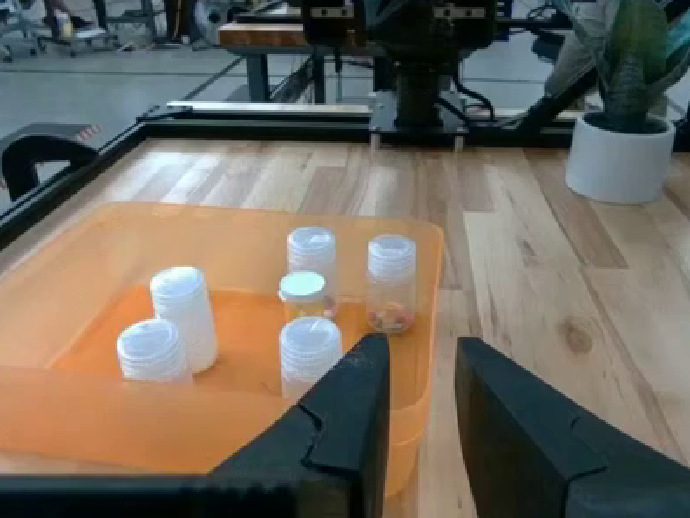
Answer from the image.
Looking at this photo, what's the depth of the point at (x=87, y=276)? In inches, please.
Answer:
16.1 inches
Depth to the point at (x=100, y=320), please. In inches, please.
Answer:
16.3 inches
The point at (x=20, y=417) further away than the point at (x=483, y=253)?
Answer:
no
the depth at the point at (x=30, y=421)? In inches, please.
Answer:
11.4 inches
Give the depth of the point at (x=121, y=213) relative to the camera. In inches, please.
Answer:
16.9 inches
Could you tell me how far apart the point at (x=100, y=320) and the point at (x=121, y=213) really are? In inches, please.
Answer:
3.1 inches
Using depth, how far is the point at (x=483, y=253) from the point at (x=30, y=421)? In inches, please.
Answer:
13.9 inches
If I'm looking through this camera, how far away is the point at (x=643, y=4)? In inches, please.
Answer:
19.5 inches
